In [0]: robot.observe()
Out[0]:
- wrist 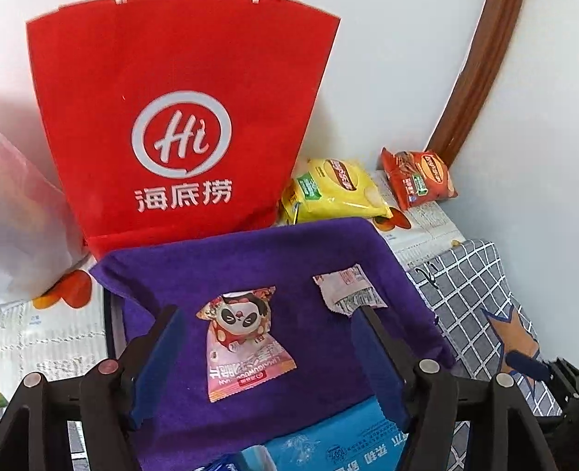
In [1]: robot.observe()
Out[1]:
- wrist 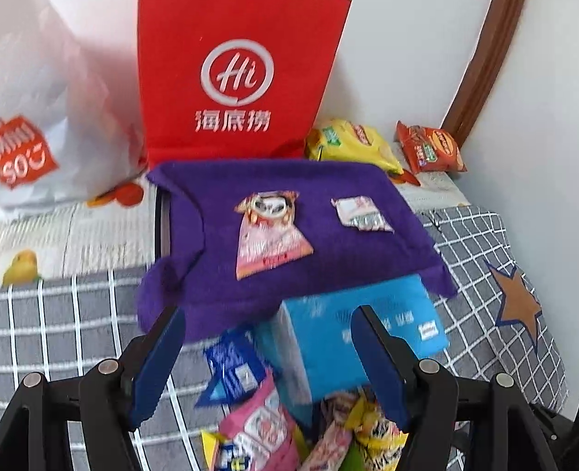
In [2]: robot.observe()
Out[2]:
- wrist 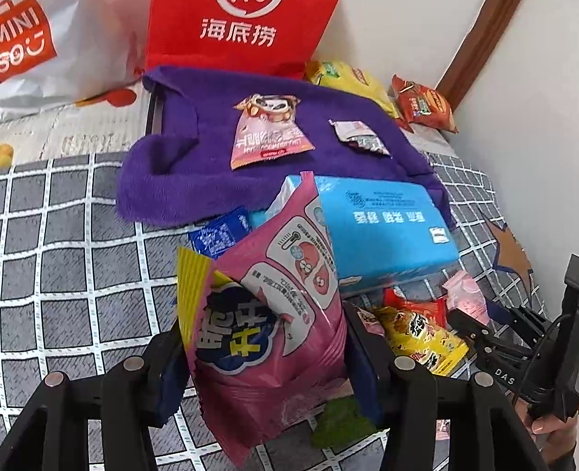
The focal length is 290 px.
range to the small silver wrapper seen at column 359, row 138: 13.6 inches
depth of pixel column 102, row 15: 7.4 inches
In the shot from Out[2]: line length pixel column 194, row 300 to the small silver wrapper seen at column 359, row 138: 12.9 inches
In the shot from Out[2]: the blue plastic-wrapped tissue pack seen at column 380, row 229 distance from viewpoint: 8.0 inches
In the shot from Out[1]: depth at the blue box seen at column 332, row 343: 8.4 inches
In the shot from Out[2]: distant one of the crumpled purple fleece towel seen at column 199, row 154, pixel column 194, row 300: The crumpled purple fleece towel seen at column 199, row 154
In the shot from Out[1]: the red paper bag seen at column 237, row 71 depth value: 11.1 inches
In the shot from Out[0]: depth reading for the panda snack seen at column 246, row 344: 9.0 inches
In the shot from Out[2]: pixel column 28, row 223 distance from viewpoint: 6.2 inches
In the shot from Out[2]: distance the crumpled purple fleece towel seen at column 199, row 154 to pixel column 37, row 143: 7.5 inches
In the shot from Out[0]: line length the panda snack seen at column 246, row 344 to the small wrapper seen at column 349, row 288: 5.6 inches
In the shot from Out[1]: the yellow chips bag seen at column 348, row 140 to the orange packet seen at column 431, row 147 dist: 9.1 inches
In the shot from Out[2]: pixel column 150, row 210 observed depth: 7.5 inches
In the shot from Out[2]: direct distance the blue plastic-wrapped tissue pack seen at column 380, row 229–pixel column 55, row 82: 14.7 inches
